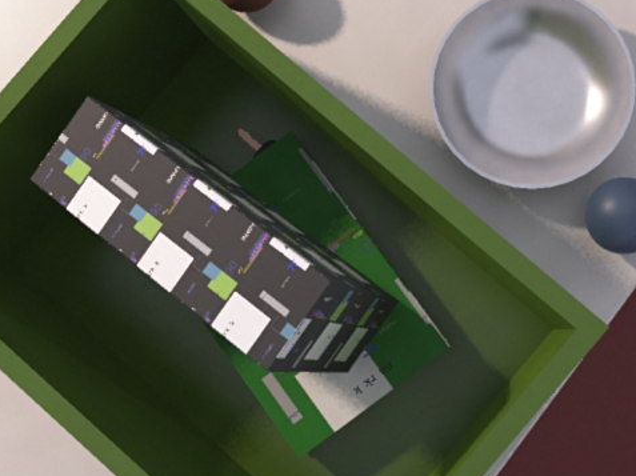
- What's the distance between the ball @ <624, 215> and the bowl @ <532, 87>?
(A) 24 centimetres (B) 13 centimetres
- B
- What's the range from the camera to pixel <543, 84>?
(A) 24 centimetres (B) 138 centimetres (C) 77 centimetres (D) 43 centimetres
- C
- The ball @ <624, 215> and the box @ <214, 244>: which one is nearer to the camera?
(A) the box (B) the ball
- A
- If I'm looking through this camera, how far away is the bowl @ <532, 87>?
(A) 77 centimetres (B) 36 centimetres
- A
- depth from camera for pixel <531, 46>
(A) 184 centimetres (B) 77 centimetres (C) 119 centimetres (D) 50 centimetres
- B
